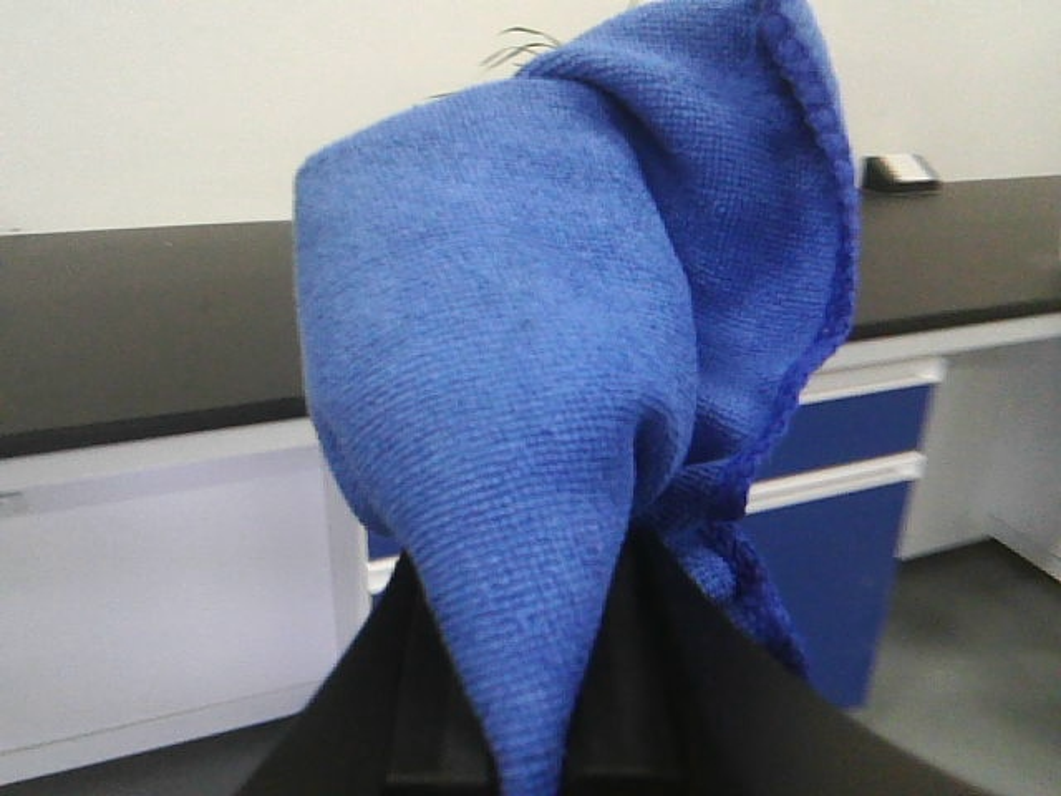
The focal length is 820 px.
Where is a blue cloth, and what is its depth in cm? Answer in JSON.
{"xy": [576, 269], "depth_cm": 10.9}
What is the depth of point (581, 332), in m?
0.10
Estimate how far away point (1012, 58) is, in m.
1.80
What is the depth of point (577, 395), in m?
0.10
